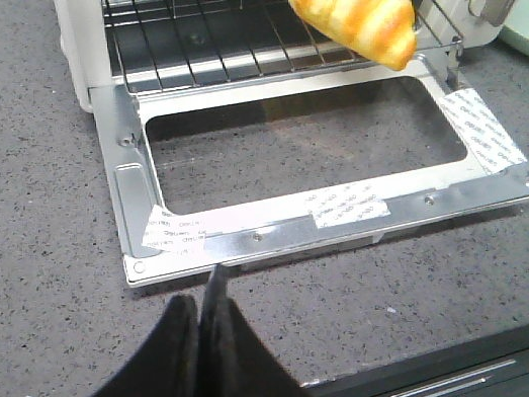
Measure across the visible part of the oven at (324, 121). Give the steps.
Real size ≈ 28.2 cm
Endpoints: (101, 142), (485, 106)
Apparent size = sqrt((485 - 101)^2 + (142 - 106)^2) = 386 px
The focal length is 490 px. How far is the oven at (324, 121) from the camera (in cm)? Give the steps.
Distance = focal length * real size / apparent size = 490 * 28.2 / 386 = 35.8 cm
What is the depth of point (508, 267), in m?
0.340
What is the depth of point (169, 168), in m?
0.378
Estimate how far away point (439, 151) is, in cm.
39.2
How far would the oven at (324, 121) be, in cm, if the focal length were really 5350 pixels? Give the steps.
Distance = focal length * real size / apparent size = 5350 * 28.2 / 386 = 390.9 cm
